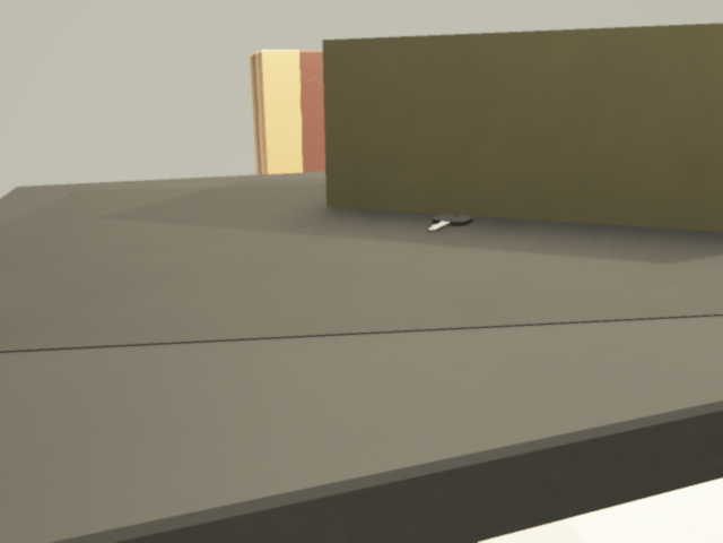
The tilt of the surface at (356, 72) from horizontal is 90 deg.
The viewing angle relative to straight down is 74 deg.
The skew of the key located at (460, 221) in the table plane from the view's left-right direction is 60 deg.
